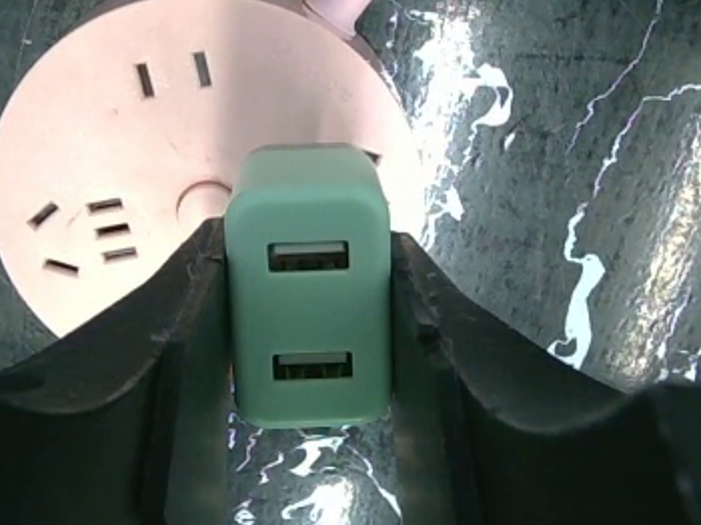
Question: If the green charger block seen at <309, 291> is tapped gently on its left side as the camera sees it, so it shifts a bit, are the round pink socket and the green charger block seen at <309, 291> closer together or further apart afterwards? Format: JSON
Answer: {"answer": "further apart"}

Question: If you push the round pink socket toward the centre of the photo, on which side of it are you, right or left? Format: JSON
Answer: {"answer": "left"}

